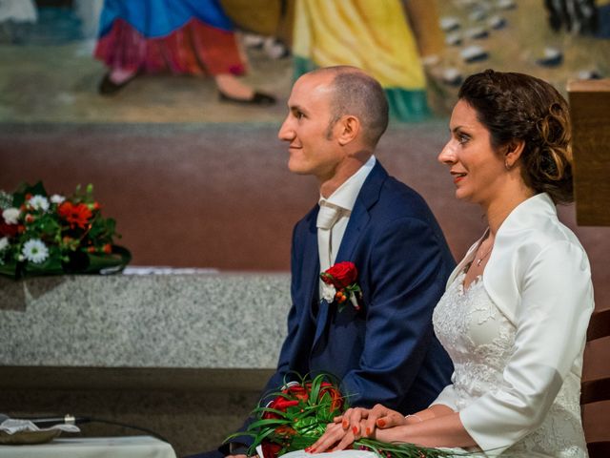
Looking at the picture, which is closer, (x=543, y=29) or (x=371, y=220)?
(x=371, y=220)

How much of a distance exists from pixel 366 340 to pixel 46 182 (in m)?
4.75

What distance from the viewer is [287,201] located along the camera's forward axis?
10257 millimetres

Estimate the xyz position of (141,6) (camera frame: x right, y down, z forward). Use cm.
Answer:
(-91, -124, 1054)

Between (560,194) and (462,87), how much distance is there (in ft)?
1.35

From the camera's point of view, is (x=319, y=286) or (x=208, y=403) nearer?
(x=319, y=286)

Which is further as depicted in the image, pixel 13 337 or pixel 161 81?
pixel 161 81

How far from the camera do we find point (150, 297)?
862cm

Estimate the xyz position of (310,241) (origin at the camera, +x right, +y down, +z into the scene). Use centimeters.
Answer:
(2, 5, 683)

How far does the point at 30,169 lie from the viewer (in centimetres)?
1060

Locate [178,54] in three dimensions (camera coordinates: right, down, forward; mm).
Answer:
(-703, -968, 10509)

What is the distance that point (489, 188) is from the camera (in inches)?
198

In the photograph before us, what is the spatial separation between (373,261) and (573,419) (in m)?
1.57

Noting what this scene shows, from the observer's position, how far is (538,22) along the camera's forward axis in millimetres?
9924

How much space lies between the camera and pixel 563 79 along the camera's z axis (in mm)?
9877

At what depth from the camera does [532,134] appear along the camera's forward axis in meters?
4.89

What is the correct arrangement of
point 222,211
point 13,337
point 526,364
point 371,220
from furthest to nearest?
point 222,211
point 13,337
point 371,220
point 526,364

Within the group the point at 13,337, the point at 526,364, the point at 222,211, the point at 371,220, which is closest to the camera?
the point at 526,364

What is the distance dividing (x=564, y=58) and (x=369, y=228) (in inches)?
148

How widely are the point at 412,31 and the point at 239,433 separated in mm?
5280

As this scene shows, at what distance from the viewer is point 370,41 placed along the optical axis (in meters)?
10.3

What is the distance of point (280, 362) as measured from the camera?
6.71 m

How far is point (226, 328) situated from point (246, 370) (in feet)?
0.70
